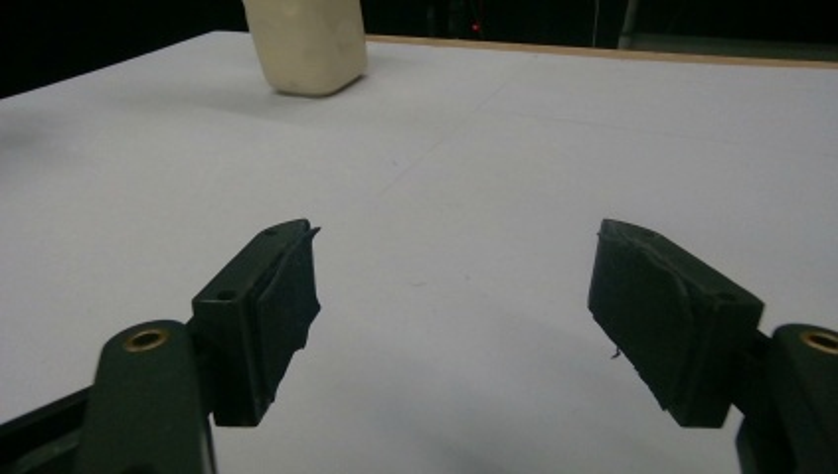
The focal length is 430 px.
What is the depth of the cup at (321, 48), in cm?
37.1
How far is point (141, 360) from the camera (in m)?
0.061
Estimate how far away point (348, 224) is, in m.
0.230
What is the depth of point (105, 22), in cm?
82.1
